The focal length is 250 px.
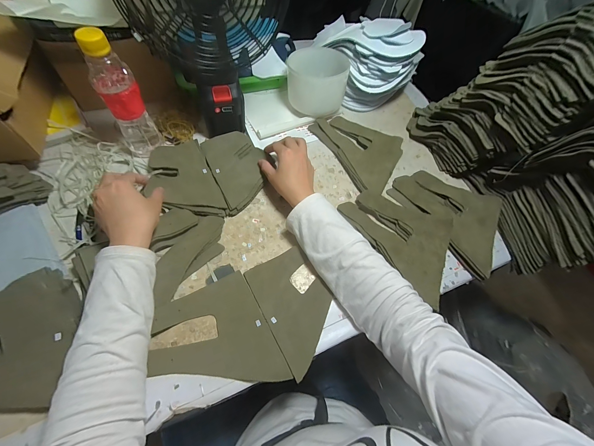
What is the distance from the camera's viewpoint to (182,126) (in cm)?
49.2

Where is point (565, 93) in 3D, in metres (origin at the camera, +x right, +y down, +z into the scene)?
(0.343, -0.166, 0.322)

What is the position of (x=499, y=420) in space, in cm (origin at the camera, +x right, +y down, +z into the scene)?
(15.6, 15.2, 19.4)

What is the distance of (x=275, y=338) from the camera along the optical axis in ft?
1.103

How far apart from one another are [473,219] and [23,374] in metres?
0.666

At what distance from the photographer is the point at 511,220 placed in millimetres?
438

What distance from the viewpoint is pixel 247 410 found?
44.2cm

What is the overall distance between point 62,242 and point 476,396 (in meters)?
0.535

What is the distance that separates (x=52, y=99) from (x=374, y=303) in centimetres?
65.3

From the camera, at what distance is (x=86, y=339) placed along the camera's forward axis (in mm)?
255

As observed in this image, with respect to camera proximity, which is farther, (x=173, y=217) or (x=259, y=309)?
(x=173, y=217)

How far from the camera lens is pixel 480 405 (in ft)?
0.685

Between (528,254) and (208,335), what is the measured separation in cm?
50.9

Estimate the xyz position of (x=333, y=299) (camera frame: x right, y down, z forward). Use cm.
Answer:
(5.4, 11.2, 37.3)

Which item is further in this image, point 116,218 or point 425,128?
point 425,128

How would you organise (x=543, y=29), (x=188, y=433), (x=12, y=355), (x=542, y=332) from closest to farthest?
(x=12, y=355), (x=543, y=29), (x=188, y=433), (x=542, y=332)

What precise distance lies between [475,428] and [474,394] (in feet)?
0.080

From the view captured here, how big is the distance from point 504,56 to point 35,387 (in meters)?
0.747

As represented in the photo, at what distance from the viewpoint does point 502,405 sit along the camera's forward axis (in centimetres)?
19.9

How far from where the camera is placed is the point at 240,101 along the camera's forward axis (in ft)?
1.465

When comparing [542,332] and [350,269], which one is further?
[542,332]

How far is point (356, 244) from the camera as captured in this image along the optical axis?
353 mm

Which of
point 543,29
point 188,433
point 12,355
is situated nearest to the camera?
point 12,355
